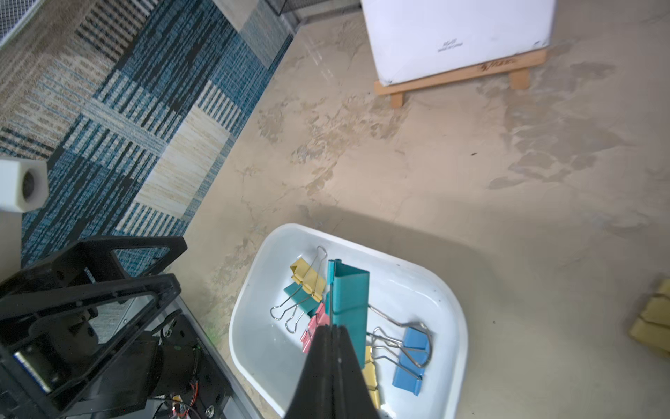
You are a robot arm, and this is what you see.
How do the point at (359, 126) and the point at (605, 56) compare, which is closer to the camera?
The point at (605, 56)

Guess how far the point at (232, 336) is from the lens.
11.1 inches

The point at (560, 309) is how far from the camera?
8.3 inches

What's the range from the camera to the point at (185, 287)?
19.5 inches

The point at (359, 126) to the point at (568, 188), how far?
11.2 inches

